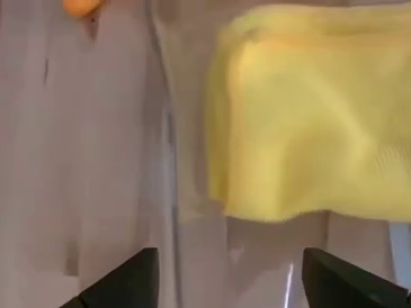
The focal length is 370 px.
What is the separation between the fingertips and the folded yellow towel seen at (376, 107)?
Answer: Approx. 9.4cm.
